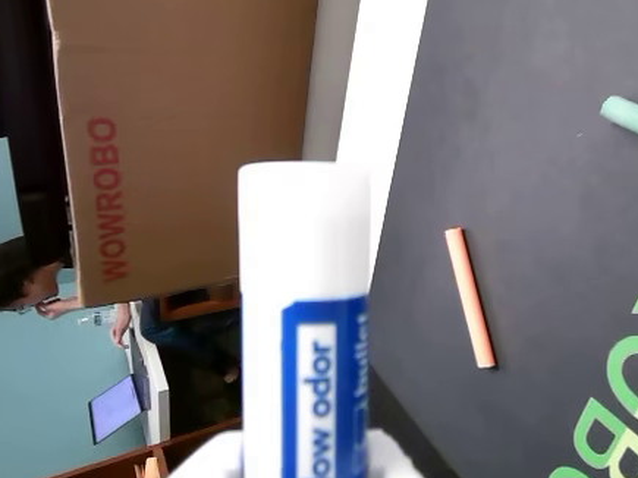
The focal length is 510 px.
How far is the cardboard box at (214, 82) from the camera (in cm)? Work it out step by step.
Physical size: about 22.0 cm
Edges: (56, 82), (307, 82)
Size in pixels = 307 - 56 = 251 px
Distance = focal length * physical size / size in pixels = 510 * 22.0 / 251 = 44.7 cm
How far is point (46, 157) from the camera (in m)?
0.475
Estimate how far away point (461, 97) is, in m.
0.295
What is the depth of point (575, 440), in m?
0.253
